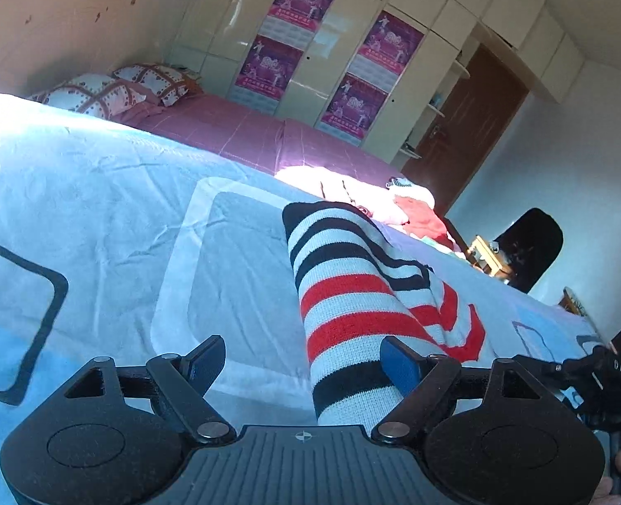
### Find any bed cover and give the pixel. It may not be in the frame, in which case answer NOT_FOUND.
(x=98, y=213)

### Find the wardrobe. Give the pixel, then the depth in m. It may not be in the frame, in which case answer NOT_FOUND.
(x=325, y=52), 1.99 metres

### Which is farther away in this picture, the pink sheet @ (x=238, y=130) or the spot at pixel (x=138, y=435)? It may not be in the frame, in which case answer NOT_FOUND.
the pink sheet @ (x=238, y=130)

